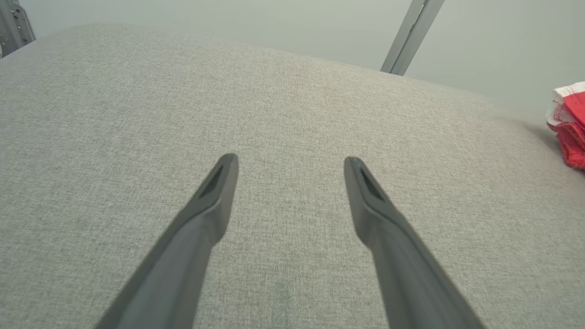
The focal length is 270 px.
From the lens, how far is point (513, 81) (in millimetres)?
738

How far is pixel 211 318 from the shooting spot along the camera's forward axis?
5.56 inches

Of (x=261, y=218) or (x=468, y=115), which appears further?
(x=468, y=115)

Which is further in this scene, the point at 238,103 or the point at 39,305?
the point at 238,103

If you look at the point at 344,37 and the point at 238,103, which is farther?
the point at 344,37

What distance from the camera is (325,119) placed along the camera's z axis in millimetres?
269

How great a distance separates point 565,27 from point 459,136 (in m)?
0.678

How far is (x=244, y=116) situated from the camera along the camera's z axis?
247 mm

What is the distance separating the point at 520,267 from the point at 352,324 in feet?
0.472

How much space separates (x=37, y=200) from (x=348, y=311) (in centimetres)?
20.0

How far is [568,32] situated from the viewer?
647 mm

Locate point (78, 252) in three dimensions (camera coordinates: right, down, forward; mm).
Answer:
(-120, 49, 143)

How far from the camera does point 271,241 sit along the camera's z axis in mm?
173

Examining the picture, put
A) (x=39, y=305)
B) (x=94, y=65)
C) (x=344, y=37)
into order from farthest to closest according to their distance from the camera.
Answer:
(x=344, y=37) → (x=94, y=65) → (x=39, y=305)

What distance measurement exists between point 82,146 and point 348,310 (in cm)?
21.4

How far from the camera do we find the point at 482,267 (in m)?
0.194

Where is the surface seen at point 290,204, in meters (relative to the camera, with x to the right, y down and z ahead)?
(-0.001, 0.029, 0.194)

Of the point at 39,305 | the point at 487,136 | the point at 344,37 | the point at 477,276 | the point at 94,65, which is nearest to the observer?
the point at 39,305

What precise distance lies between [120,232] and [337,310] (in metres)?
0.136

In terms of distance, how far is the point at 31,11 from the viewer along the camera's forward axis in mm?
557

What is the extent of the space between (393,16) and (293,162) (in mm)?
582

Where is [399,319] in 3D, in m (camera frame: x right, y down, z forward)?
(0.025, 0.037, 0.065)

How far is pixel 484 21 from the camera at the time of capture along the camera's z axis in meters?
0.632
